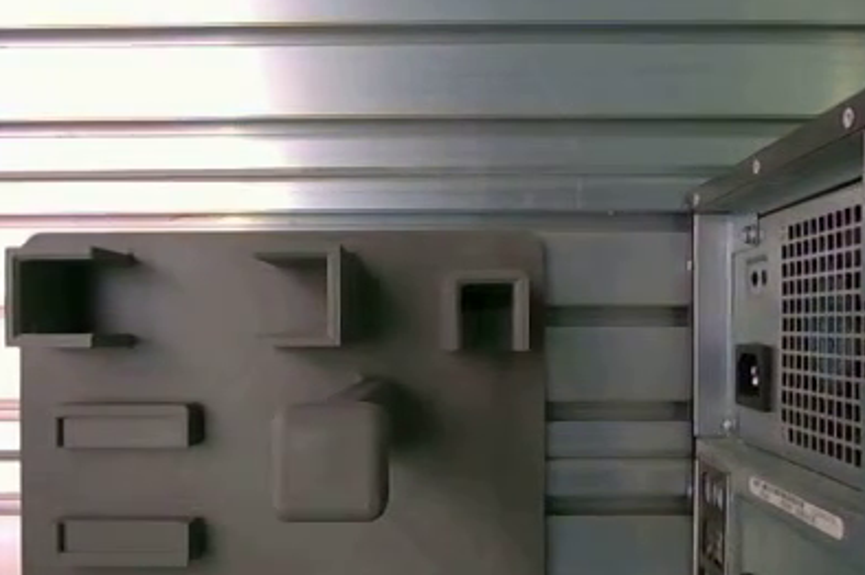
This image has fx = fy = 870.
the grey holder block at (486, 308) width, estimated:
3 cm
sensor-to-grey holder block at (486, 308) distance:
35 cm
